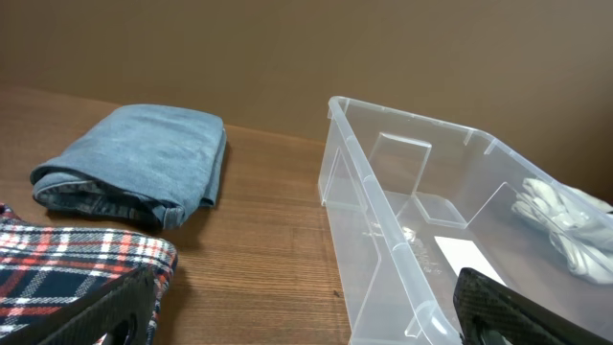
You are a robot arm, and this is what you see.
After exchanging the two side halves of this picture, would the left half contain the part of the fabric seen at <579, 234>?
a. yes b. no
a
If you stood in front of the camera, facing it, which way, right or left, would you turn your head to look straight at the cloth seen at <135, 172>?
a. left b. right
b
